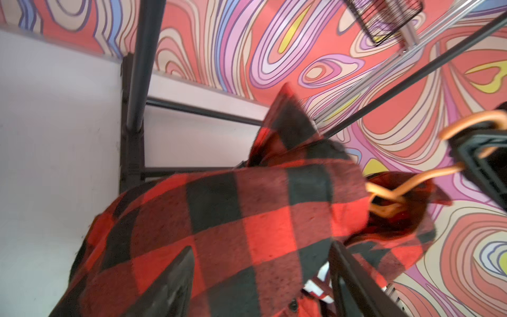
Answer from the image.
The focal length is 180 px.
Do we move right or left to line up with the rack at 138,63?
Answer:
I'm going with left.
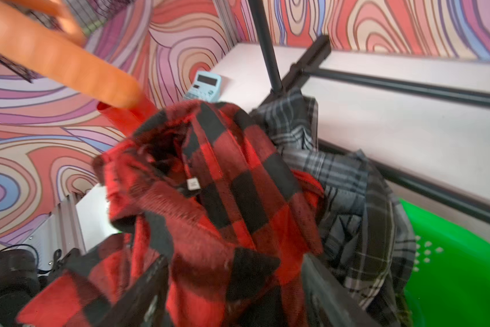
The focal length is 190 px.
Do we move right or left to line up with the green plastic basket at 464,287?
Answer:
I'm going with right.
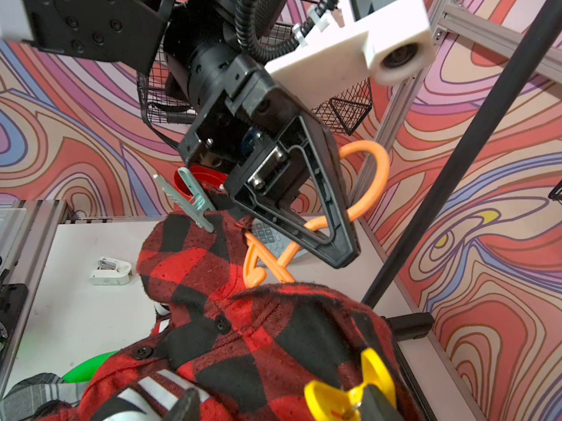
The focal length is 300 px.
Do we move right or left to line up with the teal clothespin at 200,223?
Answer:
I'm going with left.
